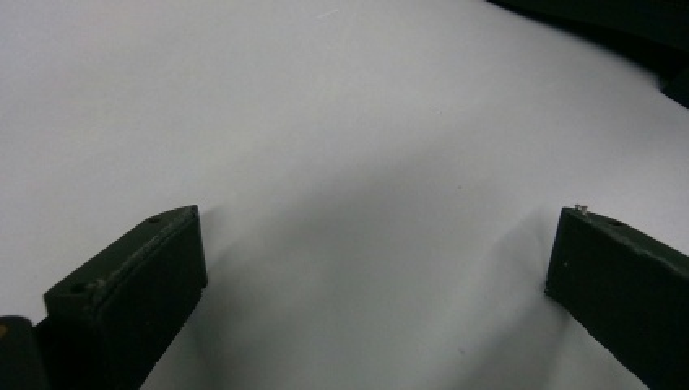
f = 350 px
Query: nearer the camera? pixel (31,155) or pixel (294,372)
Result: pixel (294,372)
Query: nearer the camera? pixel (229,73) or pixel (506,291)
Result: pixel (506,291)
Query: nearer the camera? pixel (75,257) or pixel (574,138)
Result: pixel (75,257)
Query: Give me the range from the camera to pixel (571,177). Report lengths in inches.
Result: 5.1 inches
